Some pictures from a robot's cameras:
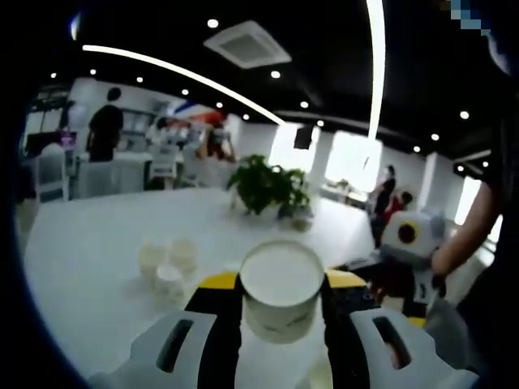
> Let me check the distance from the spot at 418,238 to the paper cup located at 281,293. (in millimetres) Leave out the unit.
176
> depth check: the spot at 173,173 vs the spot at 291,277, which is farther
spot at 173,173
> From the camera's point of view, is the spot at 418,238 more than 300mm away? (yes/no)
no
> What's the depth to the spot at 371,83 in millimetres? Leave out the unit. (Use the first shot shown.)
2317
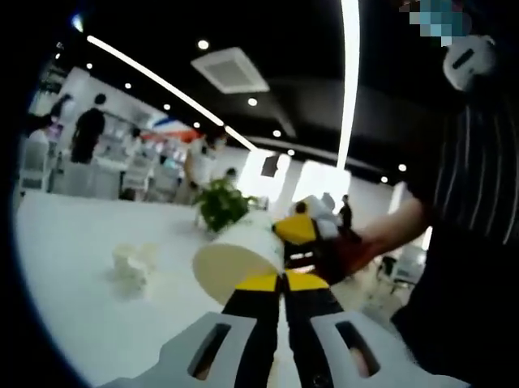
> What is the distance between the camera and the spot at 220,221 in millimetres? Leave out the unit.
817
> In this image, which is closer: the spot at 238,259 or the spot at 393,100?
spot at 238,259
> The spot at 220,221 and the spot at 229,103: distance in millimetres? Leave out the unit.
3982
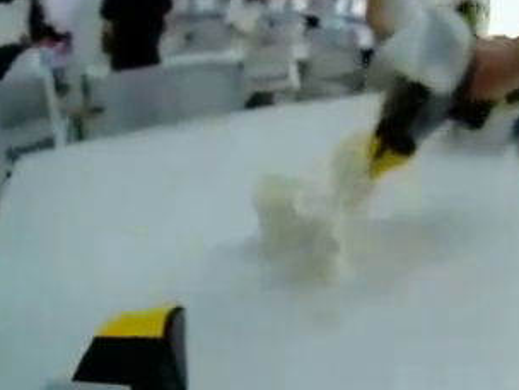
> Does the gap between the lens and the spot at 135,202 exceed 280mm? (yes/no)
yes
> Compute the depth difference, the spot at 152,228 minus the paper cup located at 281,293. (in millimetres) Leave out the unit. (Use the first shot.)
405
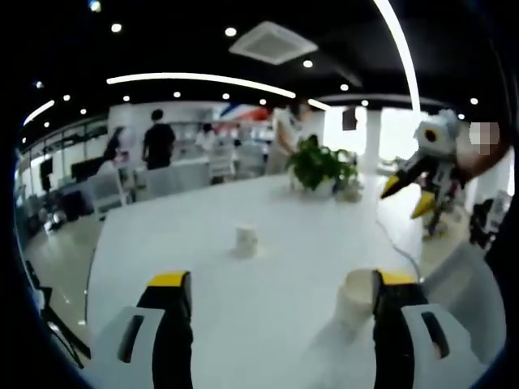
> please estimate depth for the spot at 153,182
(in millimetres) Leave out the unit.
875
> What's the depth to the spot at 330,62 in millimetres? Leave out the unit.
2670
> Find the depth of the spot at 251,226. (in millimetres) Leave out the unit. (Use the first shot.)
760
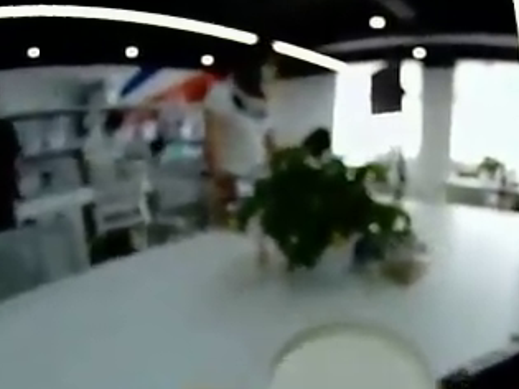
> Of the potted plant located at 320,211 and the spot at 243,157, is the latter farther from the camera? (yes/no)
yes
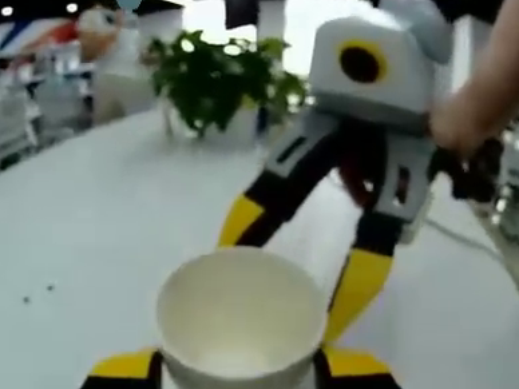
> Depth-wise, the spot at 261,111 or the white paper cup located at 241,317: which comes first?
white paper cup located at 241,317
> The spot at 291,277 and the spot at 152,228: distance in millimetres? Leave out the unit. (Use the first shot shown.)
603
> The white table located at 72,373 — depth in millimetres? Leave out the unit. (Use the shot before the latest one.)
480
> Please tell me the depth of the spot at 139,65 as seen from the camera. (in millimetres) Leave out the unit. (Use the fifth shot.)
5106
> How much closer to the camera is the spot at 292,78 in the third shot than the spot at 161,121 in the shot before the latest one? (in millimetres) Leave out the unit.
2068
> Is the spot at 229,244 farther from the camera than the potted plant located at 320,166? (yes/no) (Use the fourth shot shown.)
no
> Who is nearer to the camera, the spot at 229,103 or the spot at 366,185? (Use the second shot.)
spot at 229,103
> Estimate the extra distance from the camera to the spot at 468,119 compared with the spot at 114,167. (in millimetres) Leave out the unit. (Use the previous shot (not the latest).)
1515
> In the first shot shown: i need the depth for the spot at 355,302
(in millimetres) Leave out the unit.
71
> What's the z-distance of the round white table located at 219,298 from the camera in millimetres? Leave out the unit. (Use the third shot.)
393
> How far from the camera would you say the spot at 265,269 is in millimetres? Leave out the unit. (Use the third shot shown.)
435
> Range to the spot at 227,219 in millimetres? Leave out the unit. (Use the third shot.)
548
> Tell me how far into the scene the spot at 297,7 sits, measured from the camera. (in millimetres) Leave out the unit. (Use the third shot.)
4929
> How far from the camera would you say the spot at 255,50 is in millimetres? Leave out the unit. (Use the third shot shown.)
2935
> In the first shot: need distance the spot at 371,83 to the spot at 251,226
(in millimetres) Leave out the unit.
3348
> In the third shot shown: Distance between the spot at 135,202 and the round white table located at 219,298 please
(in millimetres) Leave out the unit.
297
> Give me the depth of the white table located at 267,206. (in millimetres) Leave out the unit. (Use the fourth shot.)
802
